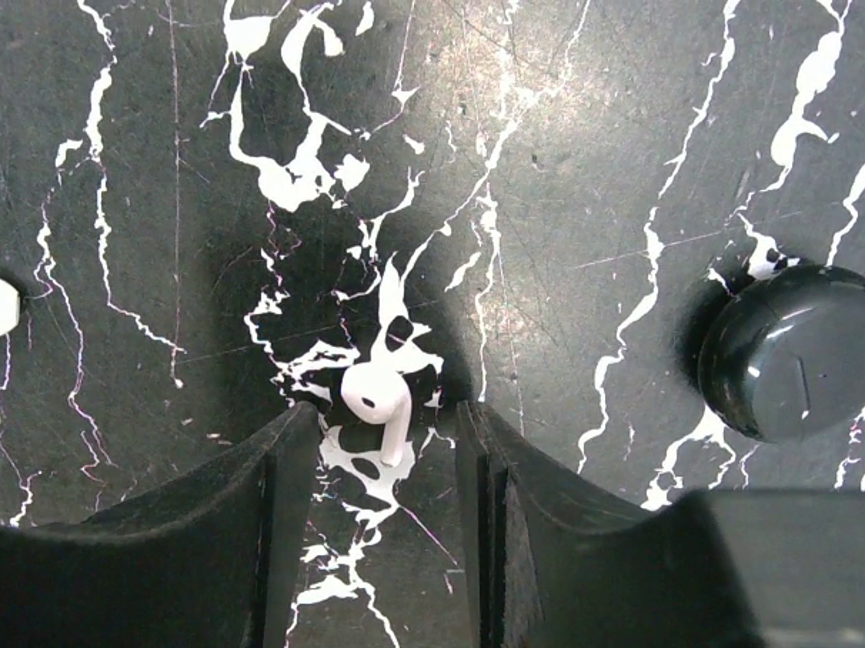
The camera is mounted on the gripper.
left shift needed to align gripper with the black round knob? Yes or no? No.
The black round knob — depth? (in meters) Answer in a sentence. From the lens, the black round knob is about 0.137 m away.
